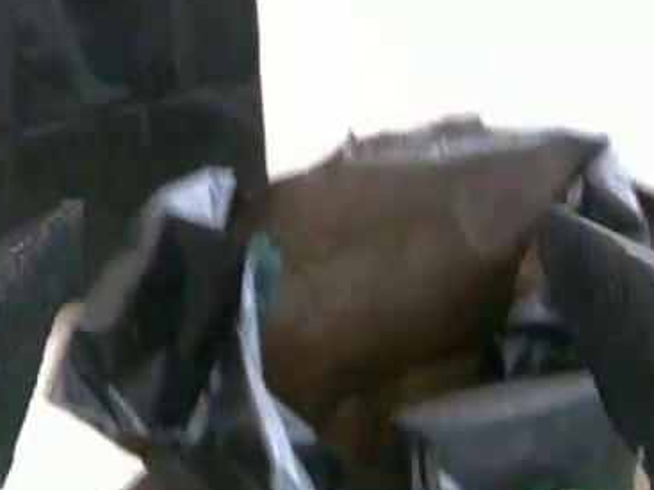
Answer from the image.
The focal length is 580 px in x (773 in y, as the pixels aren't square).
Between the spot at pixel 98,376 and the spot at pixel 177,43, the one that lies farther from the camera is the spot at pixel 177,43.
The distance between the lens and the spot at pixel 360,97 is 71.1 cm.
The camera's distance to the spot at pixel 517,32 comes out to 78.1 cm.
In camera coordinates, the spot at pixel 193,95 has a depth of 47.8 cm.
From the viewpoint, the spot at pixel 296,136 is farther than the spot at pixel 25,4 by approximately 27.2 cm.
